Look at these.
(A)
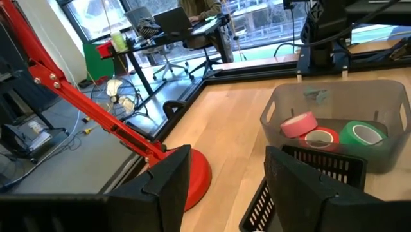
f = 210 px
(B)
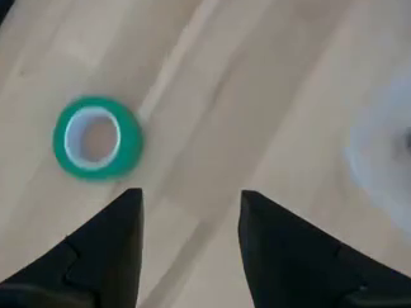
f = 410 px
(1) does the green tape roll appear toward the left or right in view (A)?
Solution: right
